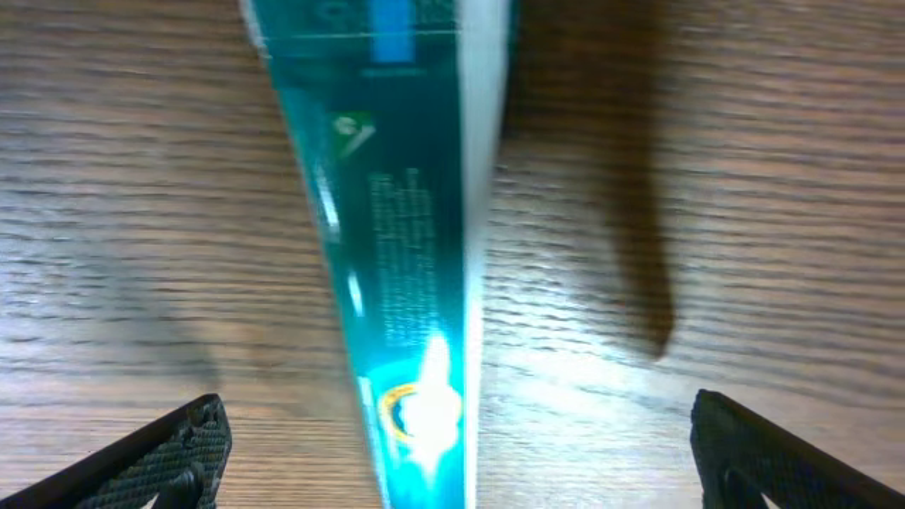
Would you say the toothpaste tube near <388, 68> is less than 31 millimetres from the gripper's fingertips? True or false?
false
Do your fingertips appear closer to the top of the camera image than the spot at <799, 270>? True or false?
false
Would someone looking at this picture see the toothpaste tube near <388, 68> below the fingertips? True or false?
false
